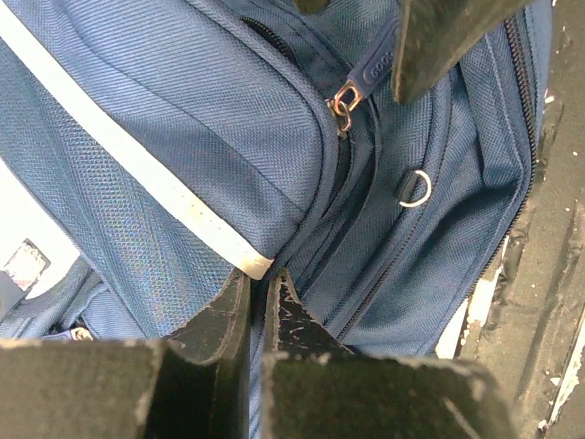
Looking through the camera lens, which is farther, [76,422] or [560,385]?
[560,385]

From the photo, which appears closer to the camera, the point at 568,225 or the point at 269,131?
the point at 269,131

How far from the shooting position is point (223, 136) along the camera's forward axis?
0.126 meters

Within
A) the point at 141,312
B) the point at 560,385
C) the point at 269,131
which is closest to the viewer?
the point at 269,131

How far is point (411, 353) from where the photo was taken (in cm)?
18.5

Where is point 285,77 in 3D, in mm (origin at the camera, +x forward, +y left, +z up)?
(120, 2, 43)

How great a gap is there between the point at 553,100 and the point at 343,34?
145mm

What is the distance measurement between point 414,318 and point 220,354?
0.435ft

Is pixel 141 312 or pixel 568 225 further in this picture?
pixel 568 225

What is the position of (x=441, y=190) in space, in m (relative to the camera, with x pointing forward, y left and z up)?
(0.158, -0.060, 0.012)

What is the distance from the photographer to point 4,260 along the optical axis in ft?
0.739

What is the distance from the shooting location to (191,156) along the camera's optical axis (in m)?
0.126

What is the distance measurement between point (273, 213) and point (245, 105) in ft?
0.114

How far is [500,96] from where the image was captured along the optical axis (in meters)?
0.140

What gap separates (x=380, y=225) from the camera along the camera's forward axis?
151mm

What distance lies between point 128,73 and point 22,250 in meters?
0.157

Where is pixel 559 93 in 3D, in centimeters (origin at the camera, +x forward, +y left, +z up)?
(22.0, -14.8, 7.0)

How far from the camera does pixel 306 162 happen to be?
0.393ft

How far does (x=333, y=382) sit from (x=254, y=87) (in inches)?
4.15

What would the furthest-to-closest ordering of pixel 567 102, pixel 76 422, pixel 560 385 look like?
pixel 560 385, pixel 567 102, pixel 76 422

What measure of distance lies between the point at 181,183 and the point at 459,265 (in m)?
0.119

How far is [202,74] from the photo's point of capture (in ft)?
0.403

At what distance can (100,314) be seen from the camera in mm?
220
